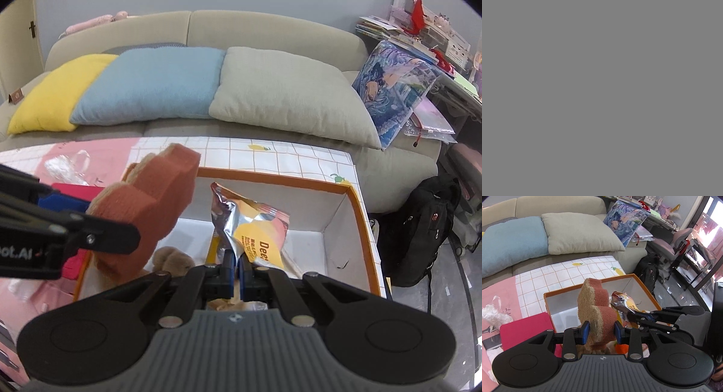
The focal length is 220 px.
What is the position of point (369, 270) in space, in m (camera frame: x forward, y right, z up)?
(0.209, 0.143, -0.072)

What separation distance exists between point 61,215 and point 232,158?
1.304 feet

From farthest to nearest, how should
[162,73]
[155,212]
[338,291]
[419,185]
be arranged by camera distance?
[419,185], [162,73], [155,212], [338,291]

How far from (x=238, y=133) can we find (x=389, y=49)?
64.6 cm

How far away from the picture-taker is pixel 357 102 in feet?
1.719

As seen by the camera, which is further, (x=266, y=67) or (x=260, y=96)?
(x=266, y=67)

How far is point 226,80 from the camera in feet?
1.675

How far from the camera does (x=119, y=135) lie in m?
0.535

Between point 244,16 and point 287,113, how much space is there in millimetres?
817

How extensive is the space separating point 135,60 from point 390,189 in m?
0.946

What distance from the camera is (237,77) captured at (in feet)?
1.666

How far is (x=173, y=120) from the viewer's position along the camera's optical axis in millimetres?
547

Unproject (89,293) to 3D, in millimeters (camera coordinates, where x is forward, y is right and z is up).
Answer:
(173, -144, -86)

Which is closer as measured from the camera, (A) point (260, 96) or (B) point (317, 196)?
(B) point (317, 196)

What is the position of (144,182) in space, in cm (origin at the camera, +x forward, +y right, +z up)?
(15.1, -6.6, 1.5)

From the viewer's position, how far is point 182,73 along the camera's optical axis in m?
0.526

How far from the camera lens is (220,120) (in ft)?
1.767

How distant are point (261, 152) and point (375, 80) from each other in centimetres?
51.9

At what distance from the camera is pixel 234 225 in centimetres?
15.2

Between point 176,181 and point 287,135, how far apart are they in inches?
17.30

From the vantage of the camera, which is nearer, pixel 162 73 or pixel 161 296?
pixel 161 296

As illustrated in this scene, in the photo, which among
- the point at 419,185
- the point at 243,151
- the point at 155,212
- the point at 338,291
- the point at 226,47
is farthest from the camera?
the point at 226,47

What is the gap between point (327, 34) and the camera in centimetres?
86.8
